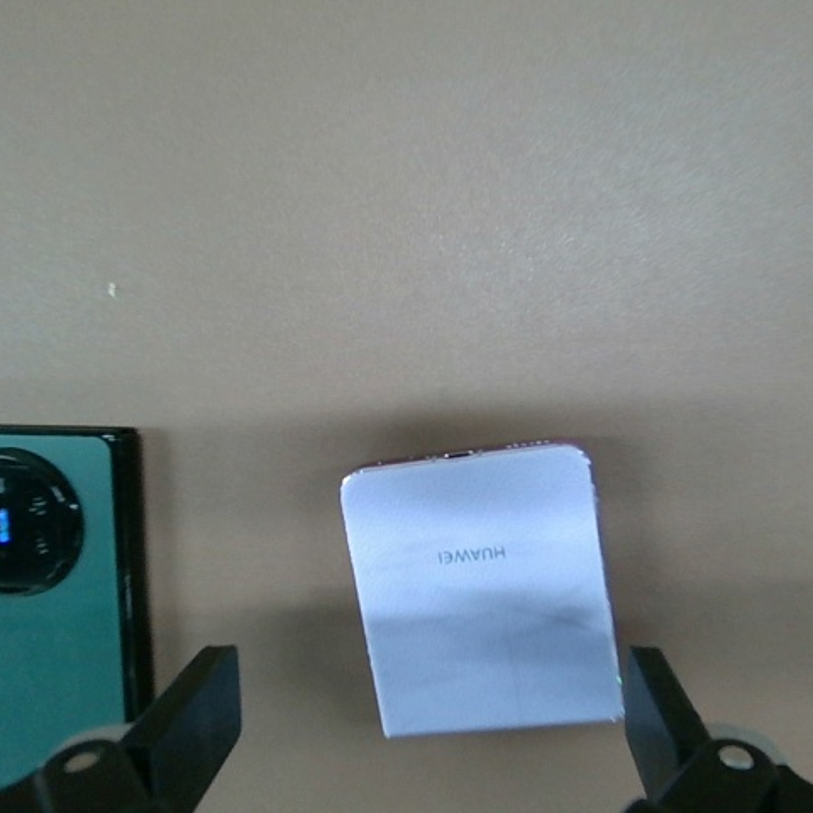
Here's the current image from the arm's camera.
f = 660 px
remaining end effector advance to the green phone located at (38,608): 4 cm.
